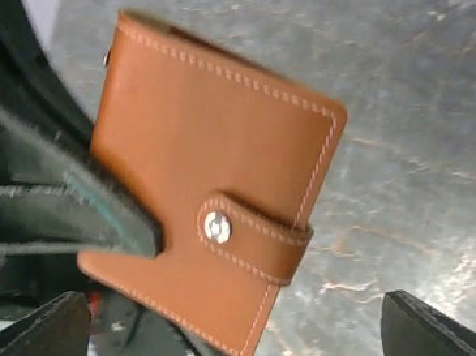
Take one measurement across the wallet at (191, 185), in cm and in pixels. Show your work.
Real size ≈ 8.3 cm
Opposite edges: (91, 138), (308, 240)
Size in the image = √((308 - 91)² + (240 - 138)²) = 240 px
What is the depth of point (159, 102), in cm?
17.8
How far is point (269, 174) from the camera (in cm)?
17.4
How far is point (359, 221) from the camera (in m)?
0.364
